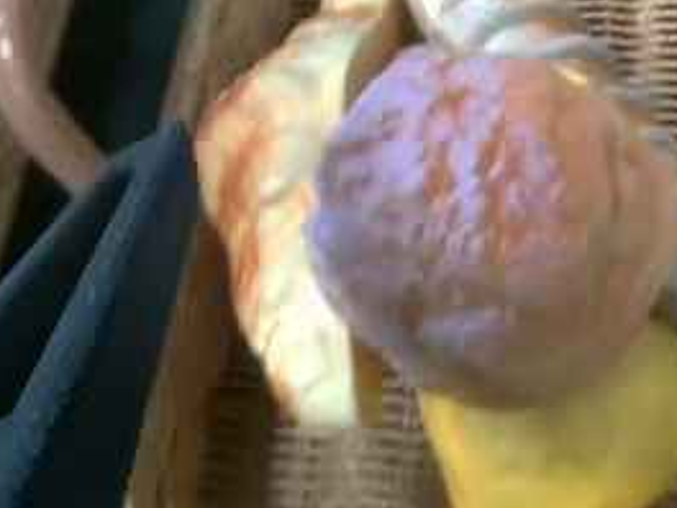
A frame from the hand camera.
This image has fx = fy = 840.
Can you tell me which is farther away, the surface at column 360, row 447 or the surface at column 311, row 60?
the surface at column 360, row 447

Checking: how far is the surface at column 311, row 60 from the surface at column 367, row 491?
roughly 12.7 cm

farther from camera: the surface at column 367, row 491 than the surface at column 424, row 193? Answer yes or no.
yes

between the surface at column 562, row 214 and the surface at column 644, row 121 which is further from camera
the surface at column 644, row 121

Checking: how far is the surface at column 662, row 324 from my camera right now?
roughly 19.5 cm

